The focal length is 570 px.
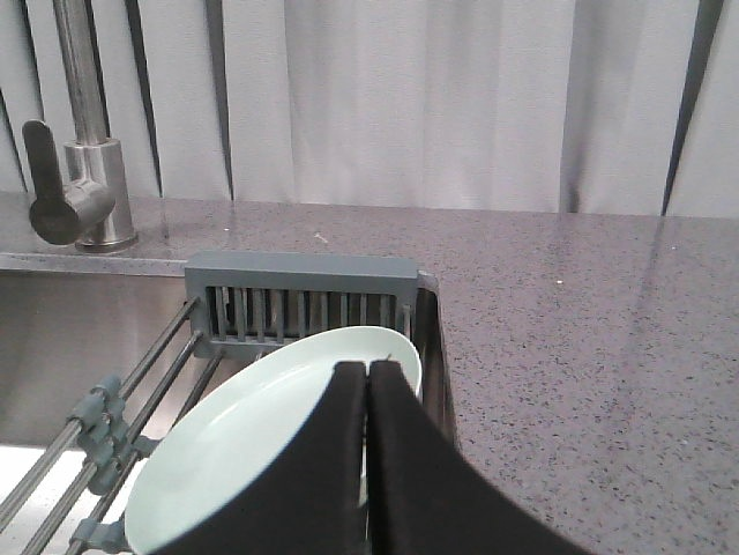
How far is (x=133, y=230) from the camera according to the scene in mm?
529

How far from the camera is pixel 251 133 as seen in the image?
1.968ft

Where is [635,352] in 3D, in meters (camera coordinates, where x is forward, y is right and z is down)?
(0.364, 0.169, 0.059)

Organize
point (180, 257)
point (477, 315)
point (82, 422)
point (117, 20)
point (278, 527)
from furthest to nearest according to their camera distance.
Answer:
point (117, 20) > point (180, 257) > point (477, 315) > point (82, 422) > point (278, 527)

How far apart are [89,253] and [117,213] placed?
0.044 metres

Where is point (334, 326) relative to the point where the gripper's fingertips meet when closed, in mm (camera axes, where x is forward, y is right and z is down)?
(341, -29, 24)

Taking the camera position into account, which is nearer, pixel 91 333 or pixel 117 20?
pixel 91 333

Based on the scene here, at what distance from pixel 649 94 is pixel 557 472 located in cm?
43.1

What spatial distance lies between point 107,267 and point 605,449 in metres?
0.391

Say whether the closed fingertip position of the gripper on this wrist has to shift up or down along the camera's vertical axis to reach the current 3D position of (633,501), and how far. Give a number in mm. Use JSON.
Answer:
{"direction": "down", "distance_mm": 75}

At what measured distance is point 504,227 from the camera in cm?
58.5

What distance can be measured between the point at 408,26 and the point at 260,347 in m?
0.335

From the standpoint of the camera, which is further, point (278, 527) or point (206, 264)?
point (206, 264)

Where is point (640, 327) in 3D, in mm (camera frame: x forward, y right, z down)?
(394, 187, 47)

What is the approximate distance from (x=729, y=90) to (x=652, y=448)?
16.67 inches

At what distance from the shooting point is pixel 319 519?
2.50 inches

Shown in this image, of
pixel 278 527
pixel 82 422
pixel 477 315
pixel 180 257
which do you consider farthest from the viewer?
pixel 180 257

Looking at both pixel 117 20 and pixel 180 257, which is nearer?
pixel 180 257

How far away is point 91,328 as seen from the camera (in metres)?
0.495

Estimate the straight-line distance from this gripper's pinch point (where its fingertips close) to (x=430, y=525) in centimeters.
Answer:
5.8

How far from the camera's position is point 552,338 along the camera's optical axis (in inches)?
14.92

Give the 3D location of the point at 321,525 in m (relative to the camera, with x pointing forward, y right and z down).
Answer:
(0.062, -0.005, 0.029)

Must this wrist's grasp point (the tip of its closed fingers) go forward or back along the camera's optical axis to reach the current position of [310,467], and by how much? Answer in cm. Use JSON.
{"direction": "back", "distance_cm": 4.4}

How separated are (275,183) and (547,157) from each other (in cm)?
28.7

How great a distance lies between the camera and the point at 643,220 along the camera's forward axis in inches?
23.60

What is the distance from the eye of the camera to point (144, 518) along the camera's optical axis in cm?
29.6

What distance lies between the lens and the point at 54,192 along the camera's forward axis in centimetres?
44.5
